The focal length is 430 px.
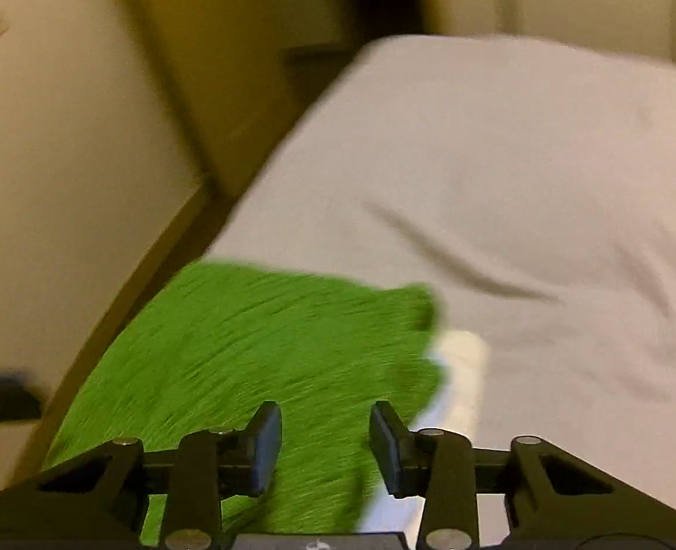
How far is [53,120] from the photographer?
1.045 m

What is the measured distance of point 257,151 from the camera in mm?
1929

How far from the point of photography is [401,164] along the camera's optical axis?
0.506m

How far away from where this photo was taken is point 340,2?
2.548m

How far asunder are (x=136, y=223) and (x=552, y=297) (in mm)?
1428

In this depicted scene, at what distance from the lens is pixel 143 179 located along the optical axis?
4.752 feet

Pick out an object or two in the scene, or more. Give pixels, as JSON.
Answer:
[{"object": "sweater", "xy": [264, 349]}]

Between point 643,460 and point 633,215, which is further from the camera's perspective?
point 633,215

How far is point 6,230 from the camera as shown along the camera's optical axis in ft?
3.111

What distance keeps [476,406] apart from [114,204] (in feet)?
4.517

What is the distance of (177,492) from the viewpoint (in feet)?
0.219

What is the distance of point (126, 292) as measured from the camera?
1.406m

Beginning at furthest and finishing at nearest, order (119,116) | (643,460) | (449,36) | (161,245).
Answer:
(161,245)
(119,116)
(449,36)
(643,460)

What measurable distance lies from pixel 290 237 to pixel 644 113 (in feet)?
1.885

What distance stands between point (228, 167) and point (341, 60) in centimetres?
146.1

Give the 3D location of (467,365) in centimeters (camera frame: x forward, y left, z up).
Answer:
(31.1, -9.5, -6.5)

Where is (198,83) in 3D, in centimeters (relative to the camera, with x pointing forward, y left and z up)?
(148.2, 50.6, 72.4)

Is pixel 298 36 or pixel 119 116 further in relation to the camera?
pixel 298 36
